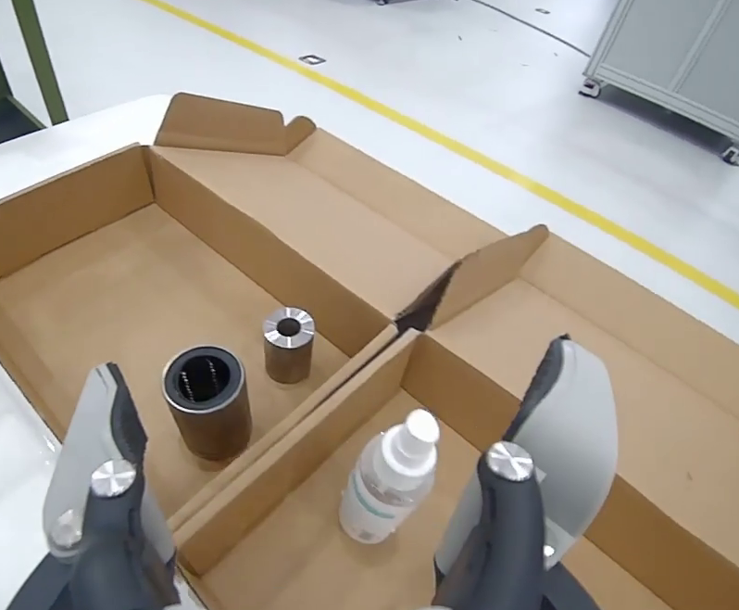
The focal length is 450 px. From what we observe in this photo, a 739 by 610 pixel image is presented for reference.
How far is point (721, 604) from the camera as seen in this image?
25.7 centimetres

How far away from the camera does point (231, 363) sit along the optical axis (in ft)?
0.897

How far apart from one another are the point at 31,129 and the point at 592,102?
265.7 cm

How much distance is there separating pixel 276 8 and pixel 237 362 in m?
3.363

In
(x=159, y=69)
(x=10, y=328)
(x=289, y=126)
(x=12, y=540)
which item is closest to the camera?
(x=12, y=540)

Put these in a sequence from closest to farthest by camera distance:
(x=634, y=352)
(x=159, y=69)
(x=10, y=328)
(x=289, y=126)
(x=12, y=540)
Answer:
(x=12, y=540), (x=10, y=328), (x=634, y=352), (x=289, y=126), (x=159, y=69)

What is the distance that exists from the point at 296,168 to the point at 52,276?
12.05 inches

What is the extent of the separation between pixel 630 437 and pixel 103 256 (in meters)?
0.467

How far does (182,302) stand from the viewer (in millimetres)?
386

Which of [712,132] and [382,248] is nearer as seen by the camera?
[382,248]

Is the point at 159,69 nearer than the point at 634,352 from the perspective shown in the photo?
No

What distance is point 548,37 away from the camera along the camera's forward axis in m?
3.246

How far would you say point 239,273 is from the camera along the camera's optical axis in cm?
41.8

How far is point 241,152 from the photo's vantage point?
0.524m

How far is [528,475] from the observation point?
0.288 feet

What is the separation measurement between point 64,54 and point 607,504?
9.466ft

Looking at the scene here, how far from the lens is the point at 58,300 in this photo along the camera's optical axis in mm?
367

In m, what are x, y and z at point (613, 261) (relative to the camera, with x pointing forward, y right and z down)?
(1.660, 0.847, -0.154)

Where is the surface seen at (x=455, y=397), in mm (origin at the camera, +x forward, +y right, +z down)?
(329, 58, 67)

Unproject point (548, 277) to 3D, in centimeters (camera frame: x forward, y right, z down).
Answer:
(47.6, 17.8, -2.8)

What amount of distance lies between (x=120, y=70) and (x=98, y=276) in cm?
225.3

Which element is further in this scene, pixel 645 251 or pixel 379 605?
pixel 645 251

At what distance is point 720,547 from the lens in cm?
25.0
